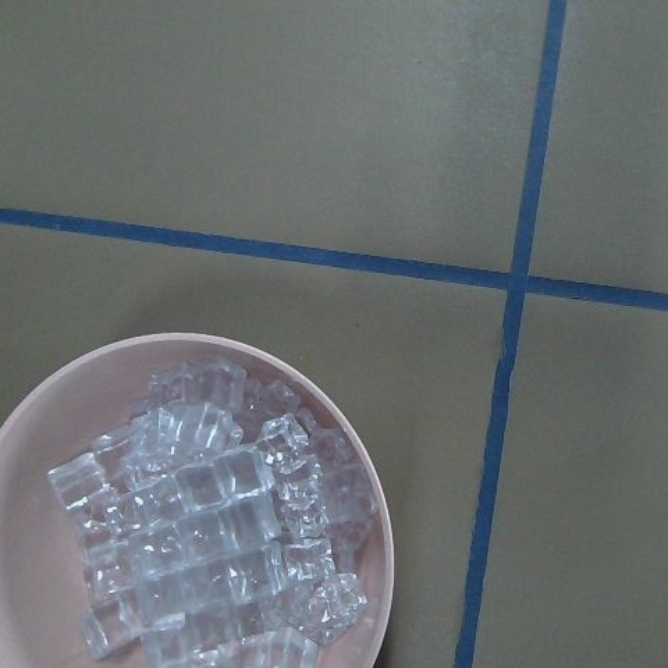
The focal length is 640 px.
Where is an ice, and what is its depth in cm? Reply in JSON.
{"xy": [78, 479], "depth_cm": 34.3}
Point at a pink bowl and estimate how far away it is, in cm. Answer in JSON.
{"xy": [22, 578], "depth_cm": 32.4}
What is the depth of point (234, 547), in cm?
32.3
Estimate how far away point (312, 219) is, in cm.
39.2
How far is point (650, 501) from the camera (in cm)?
35.9
